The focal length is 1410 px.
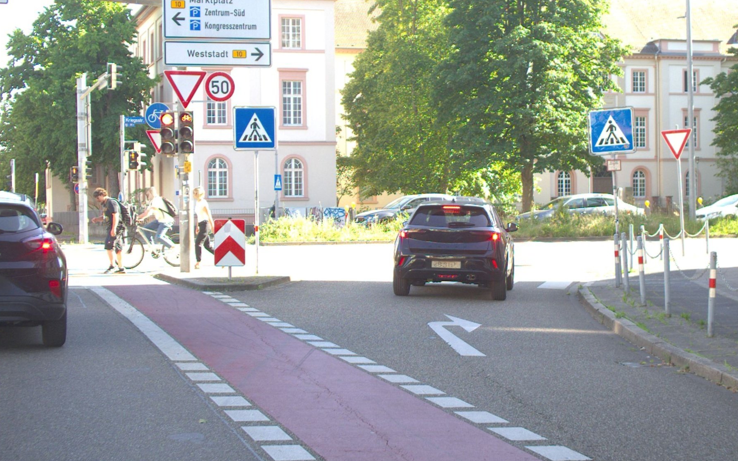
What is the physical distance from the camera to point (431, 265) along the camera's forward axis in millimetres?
21267

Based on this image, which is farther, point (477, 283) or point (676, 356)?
point (477, 283)

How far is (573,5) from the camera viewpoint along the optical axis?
70416 millimetres

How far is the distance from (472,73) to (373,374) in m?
56.3

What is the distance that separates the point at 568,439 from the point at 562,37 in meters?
59.5

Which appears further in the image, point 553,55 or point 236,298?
point 553,55

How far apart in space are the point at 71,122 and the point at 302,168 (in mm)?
12361

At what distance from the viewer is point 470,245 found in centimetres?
2108

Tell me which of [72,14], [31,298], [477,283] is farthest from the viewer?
[72,14]

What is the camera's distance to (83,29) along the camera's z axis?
76.2 m

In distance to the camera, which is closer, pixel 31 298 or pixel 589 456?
pixel 589 456

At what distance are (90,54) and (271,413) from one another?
65.3 m

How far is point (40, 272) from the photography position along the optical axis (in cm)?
1332

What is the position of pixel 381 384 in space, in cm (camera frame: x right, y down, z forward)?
(10, 126, 1165)

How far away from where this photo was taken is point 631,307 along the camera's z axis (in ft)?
63.1

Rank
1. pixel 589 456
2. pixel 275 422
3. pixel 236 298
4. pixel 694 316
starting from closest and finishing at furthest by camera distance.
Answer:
pixel 589 456
pixel 275 422
pixel 694 316
pixel 236 298

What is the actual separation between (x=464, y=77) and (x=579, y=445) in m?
59.6

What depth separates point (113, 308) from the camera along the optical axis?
18.5 meters

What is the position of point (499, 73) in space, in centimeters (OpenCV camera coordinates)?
(638, -761, 6883)

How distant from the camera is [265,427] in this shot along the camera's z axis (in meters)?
9.44

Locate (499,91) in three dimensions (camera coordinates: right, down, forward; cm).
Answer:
(634, -670, 6844)

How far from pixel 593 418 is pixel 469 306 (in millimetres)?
10572

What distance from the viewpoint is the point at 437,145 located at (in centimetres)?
7493
